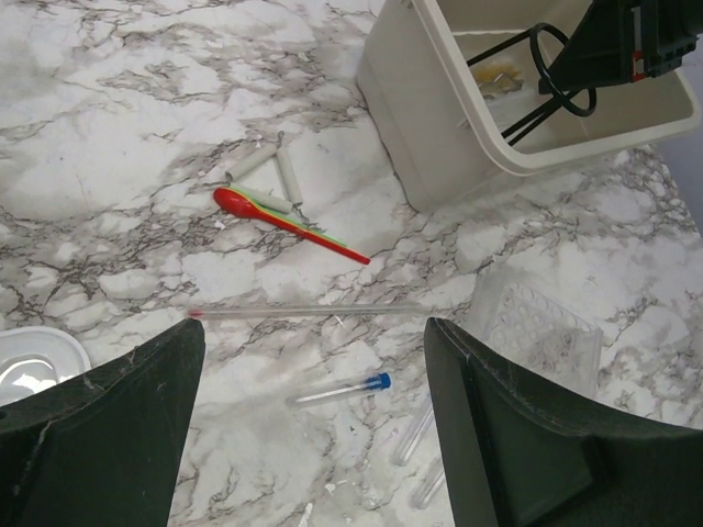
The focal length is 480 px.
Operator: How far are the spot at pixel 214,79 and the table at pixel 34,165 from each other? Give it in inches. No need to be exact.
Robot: 7 in
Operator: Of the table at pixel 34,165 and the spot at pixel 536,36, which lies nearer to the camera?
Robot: the table at pixel 34,165
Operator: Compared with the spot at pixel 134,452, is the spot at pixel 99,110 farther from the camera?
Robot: yes
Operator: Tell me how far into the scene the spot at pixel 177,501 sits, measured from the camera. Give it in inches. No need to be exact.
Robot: 12 in
